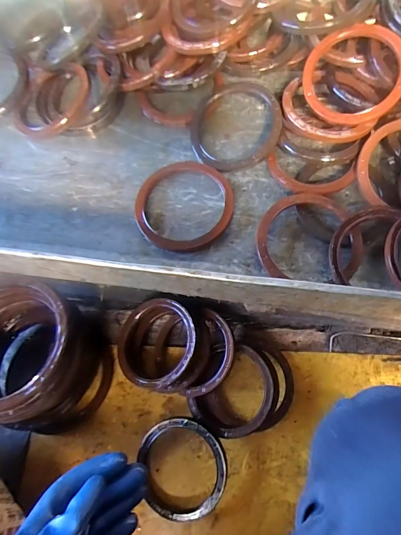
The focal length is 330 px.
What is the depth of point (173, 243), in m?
0.521
